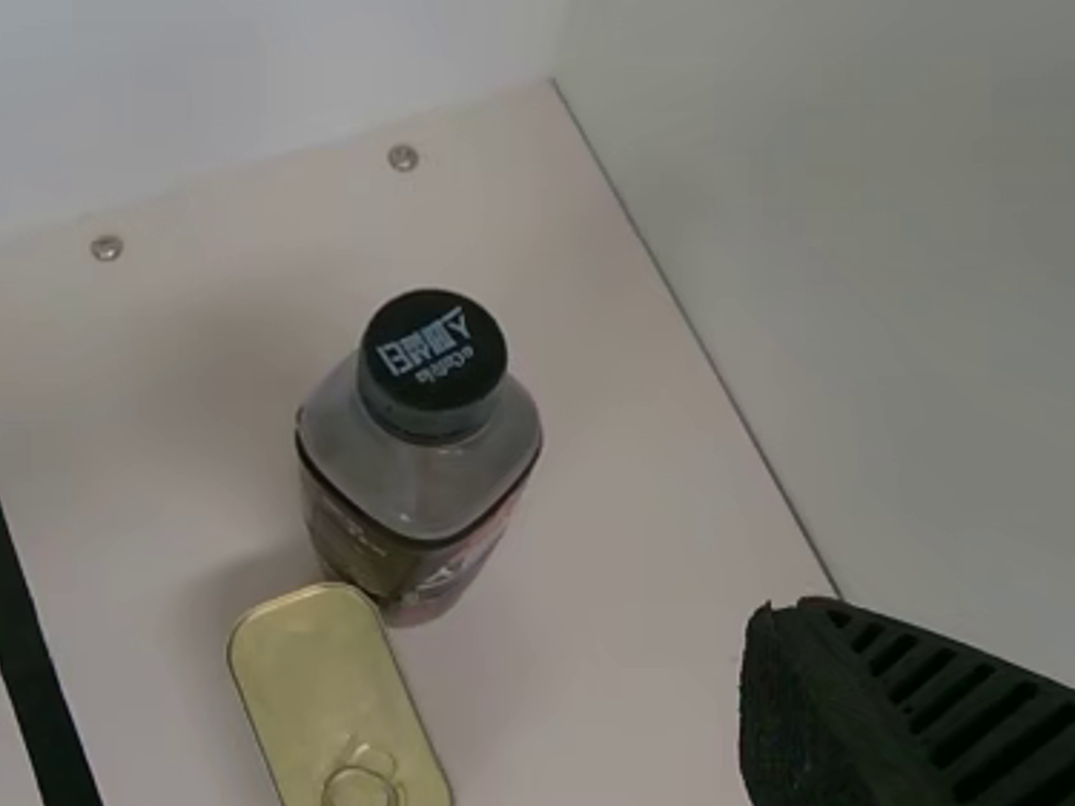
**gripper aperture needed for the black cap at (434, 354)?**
3.9 centimetres.

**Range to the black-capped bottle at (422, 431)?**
30.4 centimetres.

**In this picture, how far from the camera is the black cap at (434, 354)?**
30.0 centimetres.

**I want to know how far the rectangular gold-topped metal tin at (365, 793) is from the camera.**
37.7 centimetres.

